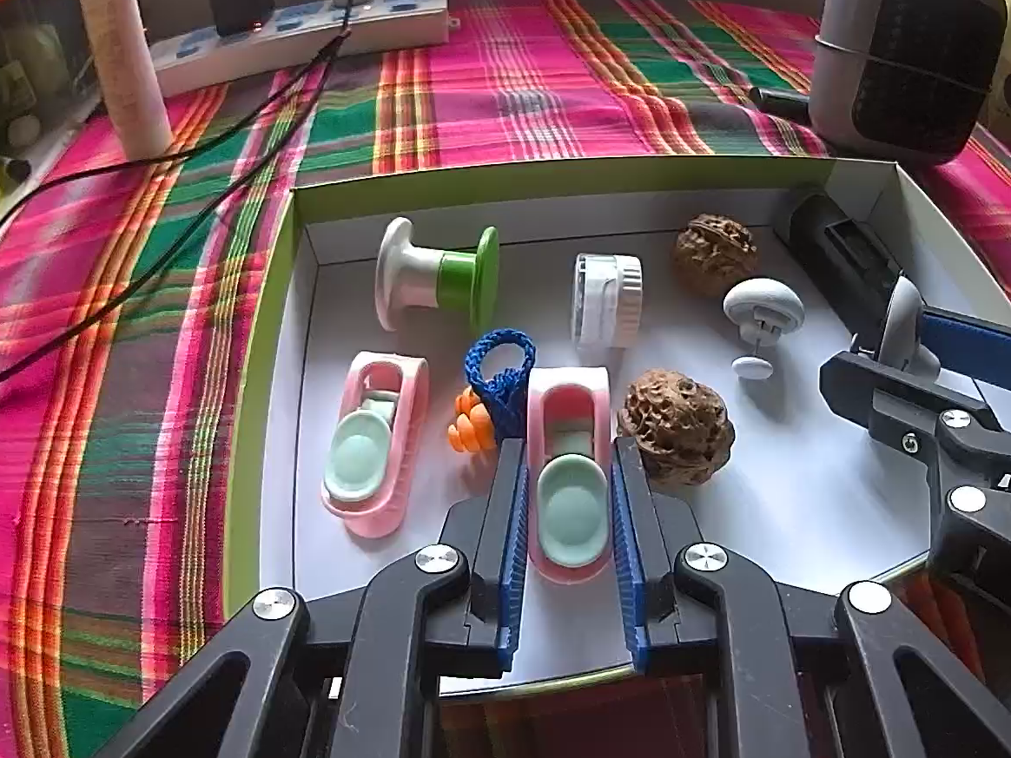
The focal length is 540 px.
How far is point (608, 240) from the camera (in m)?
0.195
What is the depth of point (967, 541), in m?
0.066
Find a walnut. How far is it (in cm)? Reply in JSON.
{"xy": [680, 427], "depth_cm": 11.8}
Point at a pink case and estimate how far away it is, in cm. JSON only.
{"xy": [395, 377], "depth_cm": 13.0}
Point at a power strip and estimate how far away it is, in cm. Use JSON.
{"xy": [410, 16], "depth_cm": 30.1}
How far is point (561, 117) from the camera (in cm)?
25.6
